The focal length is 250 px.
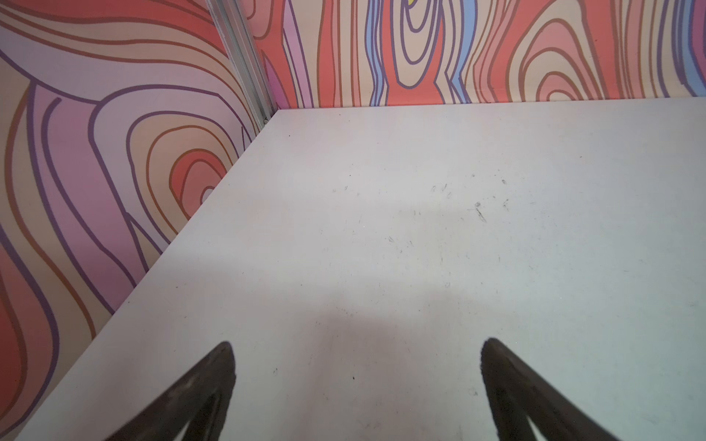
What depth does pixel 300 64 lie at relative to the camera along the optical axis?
41.2cm

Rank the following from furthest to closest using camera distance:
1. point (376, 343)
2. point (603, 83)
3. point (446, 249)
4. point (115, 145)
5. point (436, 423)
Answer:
1. point (603, 83)
2. point (115, 145)
3. point (446, 249)
4. point (376, 343)
5. point (436, 423)

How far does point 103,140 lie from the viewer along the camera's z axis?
225 mm

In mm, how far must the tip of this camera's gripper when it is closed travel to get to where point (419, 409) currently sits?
80

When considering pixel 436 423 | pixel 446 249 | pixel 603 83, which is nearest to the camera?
pixel 436 423

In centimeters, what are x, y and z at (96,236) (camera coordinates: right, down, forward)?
(-23.2, 1.7, 22.1)

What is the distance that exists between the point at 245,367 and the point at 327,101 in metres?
0.398

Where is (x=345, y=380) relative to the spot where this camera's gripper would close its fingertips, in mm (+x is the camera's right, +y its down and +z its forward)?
(-6, 47, 61)

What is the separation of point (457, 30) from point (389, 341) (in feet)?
1.251

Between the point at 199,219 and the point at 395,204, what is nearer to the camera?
the point at 395,204

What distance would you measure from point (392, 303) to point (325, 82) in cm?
37.2

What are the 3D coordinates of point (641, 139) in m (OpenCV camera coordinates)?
(0.304, -0.076, 0.260)

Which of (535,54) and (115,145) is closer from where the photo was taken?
(115,145)

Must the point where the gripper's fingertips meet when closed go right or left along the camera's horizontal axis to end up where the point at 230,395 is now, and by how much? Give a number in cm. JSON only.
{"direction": "left", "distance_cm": 4.7}

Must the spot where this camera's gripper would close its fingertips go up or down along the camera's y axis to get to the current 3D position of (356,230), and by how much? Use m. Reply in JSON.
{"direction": "up", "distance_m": 0.038}

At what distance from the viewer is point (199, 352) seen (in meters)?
0.180

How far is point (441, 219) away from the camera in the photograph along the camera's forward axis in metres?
0.227

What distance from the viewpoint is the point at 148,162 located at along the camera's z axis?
264 millimetres

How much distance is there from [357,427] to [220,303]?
137mm

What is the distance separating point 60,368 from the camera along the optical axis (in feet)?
0.631

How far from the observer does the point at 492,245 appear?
0.203 m

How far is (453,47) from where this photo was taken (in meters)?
0.353

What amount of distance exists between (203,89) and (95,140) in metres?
0.149

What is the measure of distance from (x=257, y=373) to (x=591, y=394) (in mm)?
198

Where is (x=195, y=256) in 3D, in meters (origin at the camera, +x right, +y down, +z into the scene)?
(-0.156, 0.037, 0.242)

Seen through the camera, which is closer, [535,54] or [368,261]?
[368,261]

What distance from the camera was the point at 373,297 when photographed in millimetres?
188
